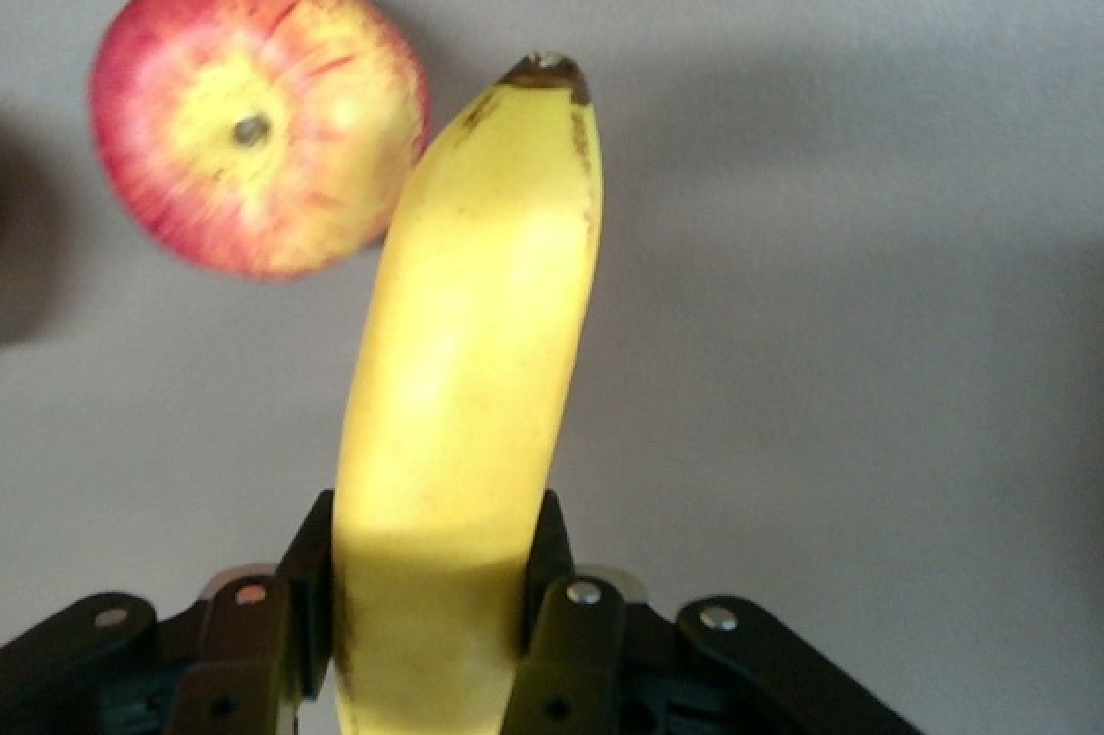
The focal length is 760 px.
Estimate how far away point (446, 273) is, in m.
0.119
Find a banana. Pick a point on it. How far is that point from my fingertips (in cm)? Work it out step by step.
Where the fingertips would meet: at (435, 560), depth ≈ 16.4 cm
Banana: at (479, 304), depth ≈ 11.8 cm
Ahead = object depth - fingertip depth = 11.8 - 16.4 = -4.6 cm
Right of the fingertips ≈ 1.0 cm
Down from the fingertips ≈ -5.7 cm
Total distance = sqrt(ahead^2 + right^2 + down^2) = sqrt((-4.6)^2 + 1.0^2 + (-5.7)^2) = 7.4 cm
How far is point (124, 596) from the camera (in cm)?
11.4
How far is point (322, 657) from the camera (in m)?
0.134
